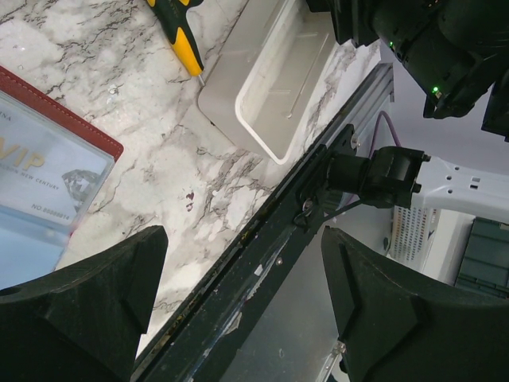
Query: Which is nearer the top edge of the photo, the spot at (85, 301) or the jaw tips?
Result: The jaw tips
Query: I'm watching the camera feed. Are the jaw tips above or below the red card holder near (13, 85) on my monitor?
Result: Below
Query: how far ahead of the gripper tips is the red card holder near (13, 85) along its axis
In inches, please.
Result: ~3.4 inches
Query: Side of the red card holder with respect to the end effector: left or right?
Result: Left
